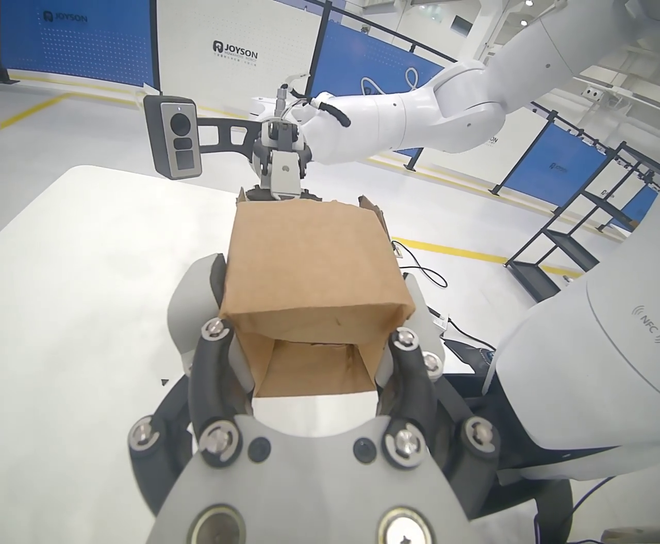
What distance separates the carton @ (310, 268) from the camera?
about 10.2 cm

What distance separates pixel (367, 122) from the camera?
about 30.3 cm

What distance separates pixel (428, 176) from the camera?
about 305.2 cm

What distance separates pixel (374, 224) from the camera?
about 12.2 cm

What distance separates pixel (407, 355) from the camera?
about 8.1 cm

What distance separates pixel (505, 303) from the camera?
about 165.0 cm

